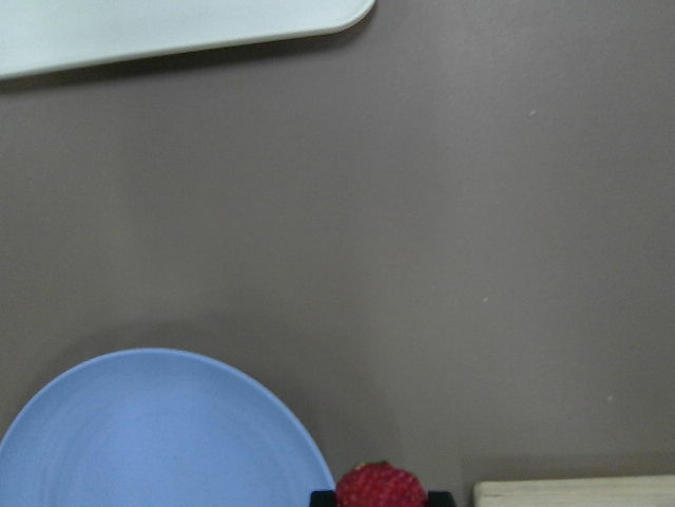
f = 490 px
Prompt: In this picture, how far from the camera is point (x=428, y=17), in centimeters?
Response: I'd estimate 30.4 centimeters.

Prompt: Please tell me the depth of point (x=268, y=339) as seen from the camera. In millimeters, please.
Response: 309 millimeters from the camera.

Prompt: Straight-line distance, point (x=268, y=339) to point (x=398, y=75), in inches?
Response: My estimate is 7.3 inches.

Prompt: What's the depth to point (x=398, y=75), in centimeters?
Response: Estimated at 30.5 centimeters.

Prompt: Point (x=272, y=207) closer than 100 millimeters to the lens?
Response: No.

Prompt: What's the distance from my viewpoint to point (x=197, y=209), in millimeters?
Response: Estimated at 316 millimeters.

